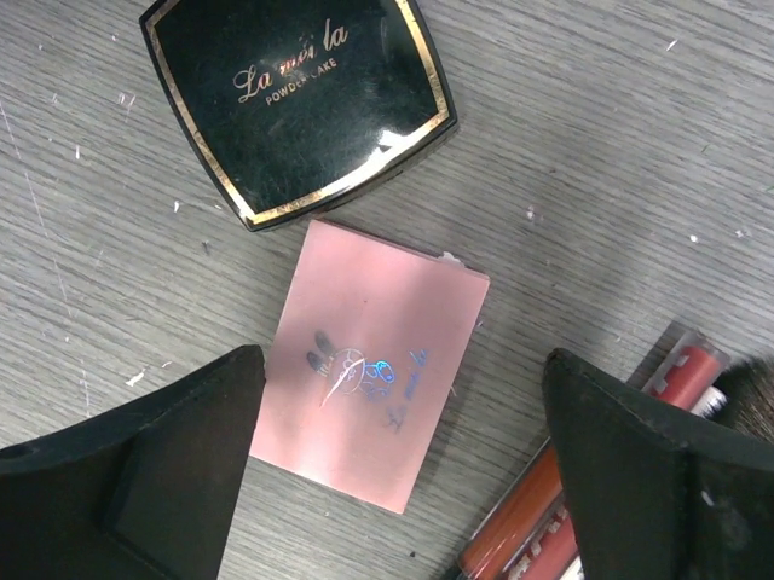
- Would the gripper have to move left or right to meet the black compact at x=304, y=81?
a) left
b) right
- a
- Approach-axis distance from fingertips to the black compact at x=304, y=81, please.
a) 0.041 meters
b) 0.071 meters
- a
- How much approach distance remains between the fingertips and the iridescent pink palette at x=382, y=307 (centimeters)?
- 0.8 centimeters
